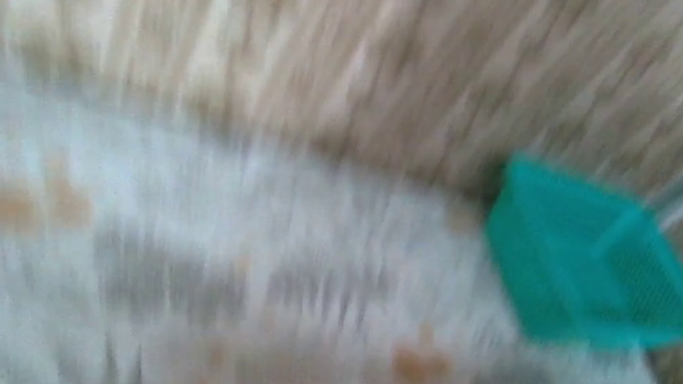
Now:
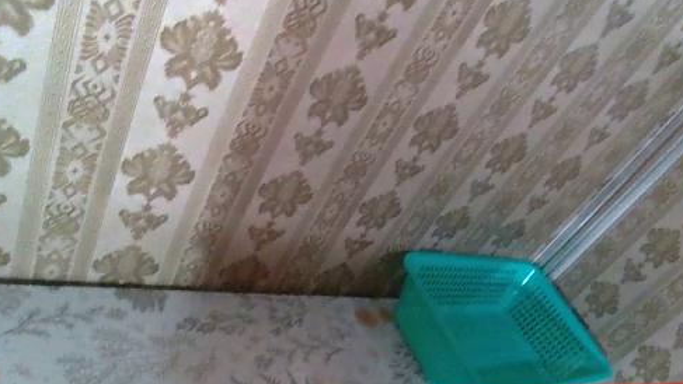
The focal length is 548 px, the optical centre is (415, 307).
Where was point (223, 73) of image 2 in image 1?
out of view
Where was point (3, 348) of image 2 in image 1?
[81, 154]
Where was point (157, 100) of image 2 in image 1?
out of view
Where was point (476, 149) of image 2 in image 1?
[613, 39]
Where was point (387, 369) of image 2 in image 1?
[468, 278]
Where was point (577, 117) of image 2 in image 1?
out of view
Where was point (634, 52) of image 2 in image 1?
out of view
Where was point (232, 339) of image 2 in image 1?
[311, 207]
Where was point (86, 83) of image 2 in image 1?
out of view
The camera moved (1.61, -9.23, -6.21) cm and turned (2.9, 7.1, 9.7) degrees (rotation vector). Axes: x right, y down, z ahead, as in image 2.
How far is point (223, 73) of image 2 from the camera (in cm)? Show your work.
Same point in image 1: out of view, so can't triangulate
Depth by eye ≈ 48.5 cm
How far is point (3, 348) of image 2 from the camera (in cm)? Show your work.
Same point in image 1: (81, 154)
Lens distortion: small
With the camera's turn undone = (81, 154) rotated by (-2.9, -7.1, -9.7) degrees = (-37, 240)
Shift in y = 240 - 348 = -108 px
Pixels from centre = 240 - 307 = -67 px
Depth = (focal length · move down - pixels from centre · move ahead) / shift = (548 · (-9.23) - (-67) · (-6.21)) / (-108) = (-5058.04 - 416.07) / (-108) = -5474.11 / (-108) = 50.7 cm
